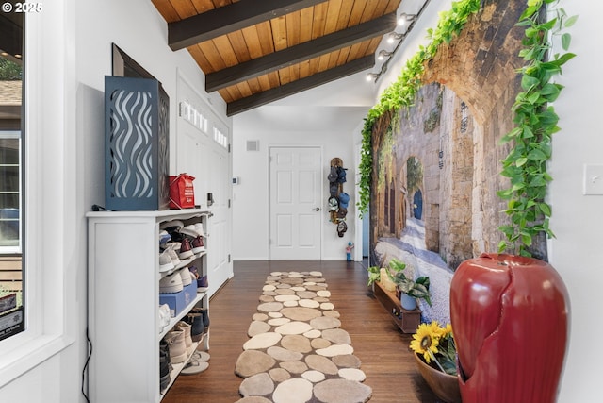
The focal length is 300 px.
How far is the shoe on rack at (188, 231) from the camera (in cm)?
186.9
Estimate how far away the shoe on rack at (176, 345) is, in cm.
171.9
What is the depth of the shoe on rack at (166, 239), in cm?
157.5
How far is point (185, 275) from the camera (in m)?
1.801
